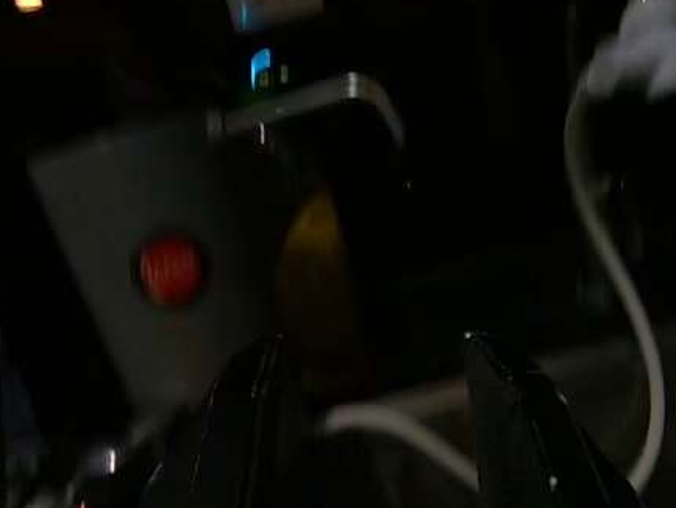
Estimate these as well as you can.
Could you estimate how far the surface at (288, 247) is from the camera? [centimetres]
Approximately 50.0cm.
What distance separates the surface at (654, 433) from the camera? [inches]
I'd estimate 19.3in.
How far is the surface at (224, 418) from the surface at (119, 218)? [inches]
The distance is about 11.3in.
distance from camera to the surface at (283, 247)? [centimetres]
The surface at (283, 247) sits about 50.1cm away.
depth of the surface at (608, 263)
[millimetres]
About 492mm.
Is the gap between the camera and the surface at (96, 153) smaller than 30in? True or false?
true
